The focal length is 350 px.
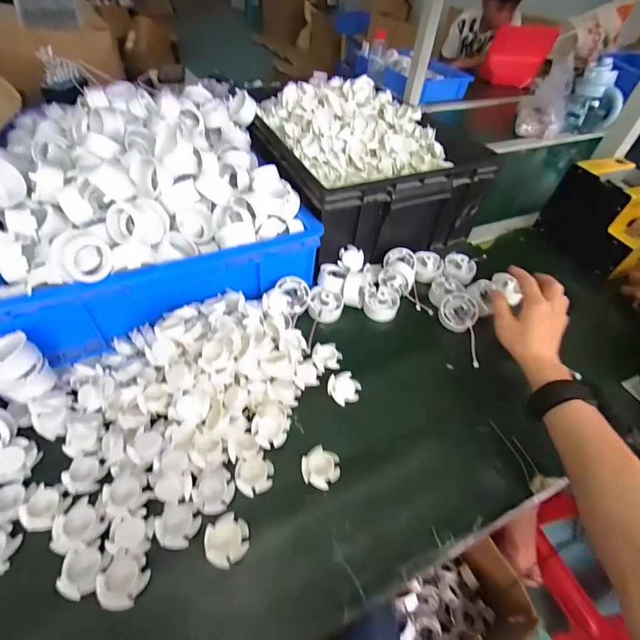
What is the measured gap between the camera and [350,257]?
0.573 m

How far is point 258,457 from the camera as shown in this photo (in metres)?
0.391

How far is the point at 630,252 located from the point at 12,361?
34.95 inches

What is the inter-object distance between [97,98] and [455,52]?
1810 mm

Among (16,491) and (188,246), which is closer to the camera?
(16,491)

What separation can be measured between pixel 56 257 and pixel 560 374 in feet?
1.841

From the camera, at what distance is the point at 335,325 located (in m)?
0.555

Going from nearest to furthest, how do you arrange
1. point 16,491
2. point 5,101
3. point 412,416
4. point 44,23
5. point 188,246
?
point 16,491
point 188,246
point 412,416
point 5,101
point 44,23

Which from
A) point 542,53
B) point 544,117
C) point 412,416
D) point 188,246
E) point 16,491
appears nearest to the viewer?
point 16,491

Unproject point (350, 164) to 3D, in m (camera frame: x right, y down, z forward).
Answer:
(0.057, -0.292, 0.663)

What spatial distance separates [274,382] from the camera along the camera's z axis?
44.4 cm

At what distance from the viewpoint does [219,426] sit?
0.381m

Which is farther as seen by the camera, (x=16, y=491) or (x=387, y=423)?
(x=387, y=423)

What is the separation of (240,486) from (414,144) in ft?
2.138

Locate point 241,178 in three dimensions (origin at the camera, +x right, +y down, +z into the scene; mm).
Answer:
(-112, -202, 505)

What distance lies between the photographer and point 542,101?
112.5 centimetres

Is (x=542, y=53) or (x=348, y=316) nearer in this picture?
(x=348, y=316)

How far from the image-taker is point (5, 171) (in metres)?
0.439

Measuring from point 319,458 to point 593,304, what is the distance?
0.585 m

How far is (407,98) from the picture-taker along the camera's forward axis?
1.176 meters

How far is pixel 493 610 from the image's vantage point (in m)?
0.817

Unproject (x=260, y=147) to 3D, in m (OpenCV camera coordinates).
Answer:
(-0.110, -0.322, 0.659)

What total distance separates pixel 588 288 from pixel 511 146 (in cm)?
68.3
